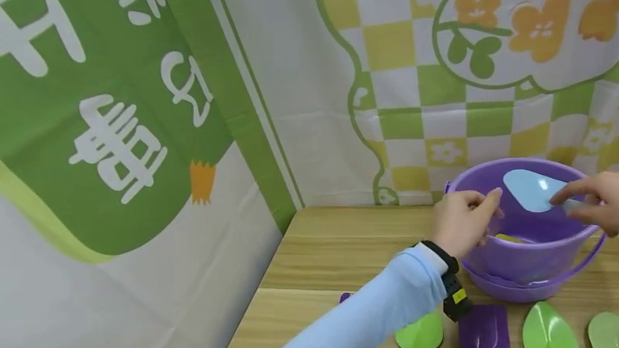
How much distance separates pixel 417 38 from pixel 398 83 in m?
0.078

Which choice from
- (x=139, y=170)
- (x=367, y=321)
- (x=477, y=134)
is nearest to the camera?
(x=367, y=321)

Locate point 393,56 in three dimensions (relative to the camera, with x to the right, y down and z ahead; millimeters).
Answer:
(129, -197, 583)

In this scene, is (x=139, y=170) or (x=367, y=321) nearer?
(x=367, y=321)

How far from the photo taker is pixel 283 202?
0.839 m

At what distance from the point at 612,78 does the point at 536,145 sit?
15.7cm

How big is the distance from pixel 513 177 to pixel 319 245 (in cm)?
40.2

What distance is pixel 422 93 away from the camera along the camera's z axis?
0.601m

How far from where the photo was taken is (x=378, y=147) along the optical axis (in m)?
0.701

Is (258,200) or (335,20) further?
(258,200)

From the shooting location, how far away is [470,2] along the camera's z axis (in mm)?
504

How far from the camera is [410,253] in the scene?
383 mm

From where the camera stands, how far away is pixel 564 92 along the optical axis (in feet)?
1.831

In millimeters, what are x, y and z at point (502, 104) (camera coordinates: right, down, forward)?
(301, -123, 568)

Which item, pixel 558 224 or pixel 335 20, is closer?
pixel 335 20

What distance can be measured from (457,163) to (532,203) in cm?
25.8

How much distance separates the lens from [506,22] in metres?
0.493

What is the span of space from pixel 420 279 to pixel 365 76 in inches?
15.09

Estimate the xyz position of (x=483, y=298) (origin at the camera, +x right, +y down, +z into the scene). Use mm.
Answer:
(268, 215, 544)

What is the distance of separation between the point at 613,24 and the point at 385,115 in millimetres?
360

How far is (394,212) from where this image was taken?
77.9cm

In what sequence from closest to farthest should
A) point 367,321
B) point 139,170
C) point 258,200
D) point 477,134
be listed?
1. point 367,321
2. point 139,170
3. point 477,134
4. point 258,200

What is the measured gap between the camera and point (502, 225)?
656 millimetres
